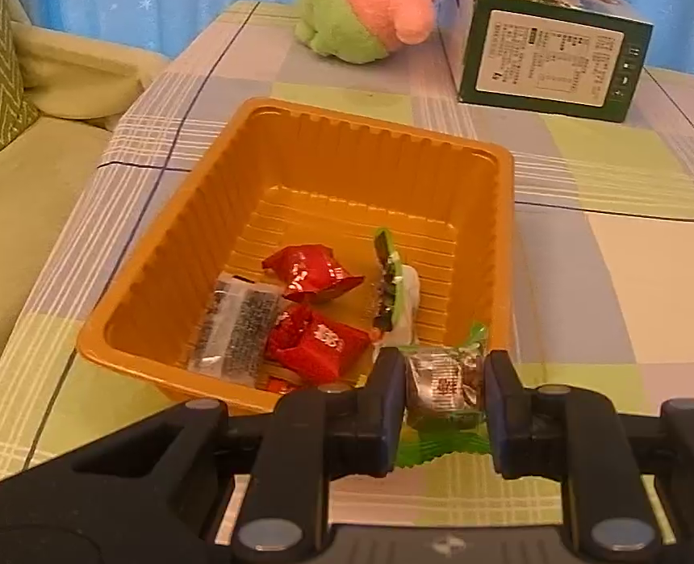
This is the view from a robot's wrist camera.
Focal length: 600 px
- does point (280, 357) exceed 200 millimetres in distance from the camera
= Yes.
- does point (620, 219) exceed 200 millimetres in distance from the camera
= Yes.
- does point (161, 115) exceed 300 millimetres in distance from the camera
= Yes.
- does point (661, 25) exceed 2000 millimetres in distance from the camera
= No.
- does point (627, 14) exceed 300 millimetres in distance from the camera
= Yes.
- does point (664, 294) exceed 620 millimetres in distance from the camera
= No.
